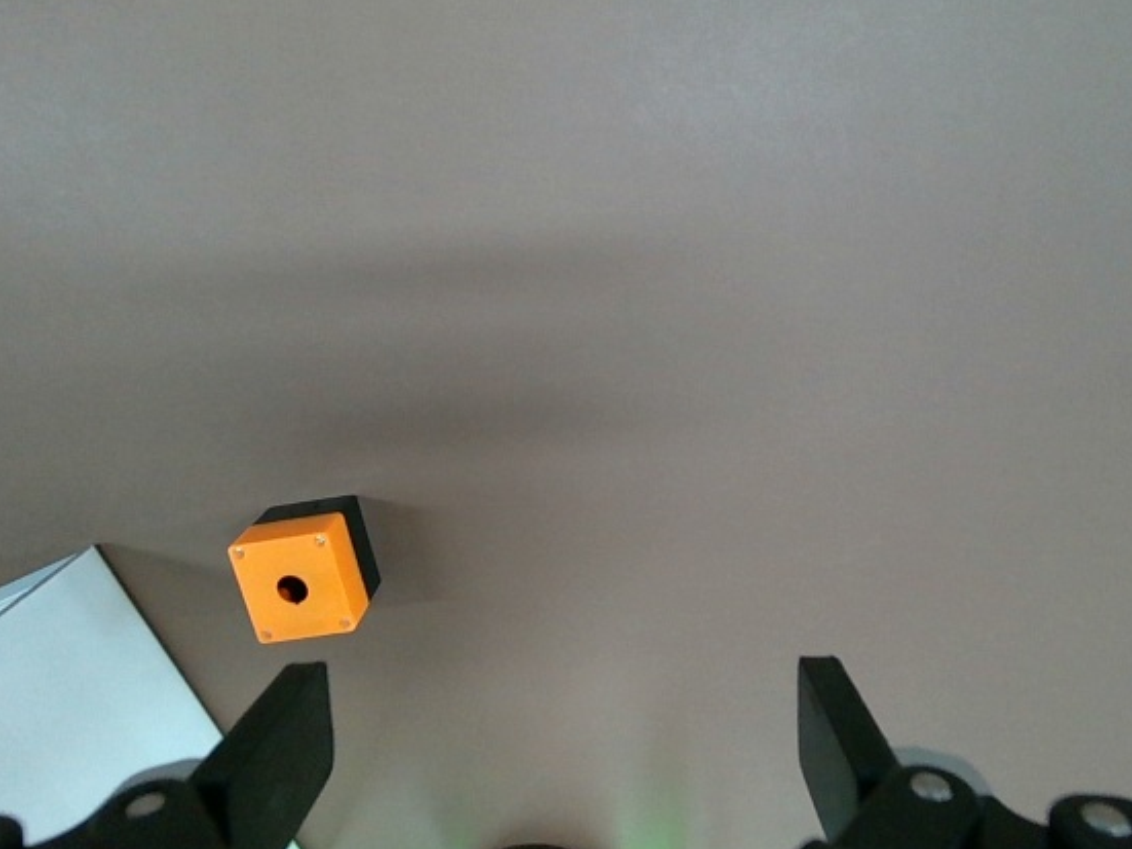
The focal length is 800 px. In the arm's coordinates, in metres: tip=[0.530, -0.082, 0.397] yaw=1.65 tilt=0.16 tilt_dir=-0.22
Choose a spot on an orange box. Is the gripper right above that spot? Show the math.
Orange box: at (305, 564)
Going straight down, the gripper lands at: (621, 314)
Offset right in the image ≈ -0.217 m
Offset up in the image ≈ -0.159 m
Image right, in the arm's axes = (cos(yaw), sin(yaw)) = (cos(1.65), sin(1.65)) = (-0.079, 0.997)
Image up, in the arm's axes = (-sin(yaw), cos(yaw)) = (-0.997, -0.079)
Move = offset right × image right + offset up × image up = -0.217 × (-0.079, 0.997) + (-0.159) × (-0.997, -0.079) = (0.176, -0.204) m
New position = tip + move = (0.530, -0.082) + (0.176, -0.204) = (0.706, -0.286) m
Distance to move = √(0.176² + (-0.204)²) = 0.269 m
Lined up (within 0.02 m)? 0.269 ≥ 0.02, so no
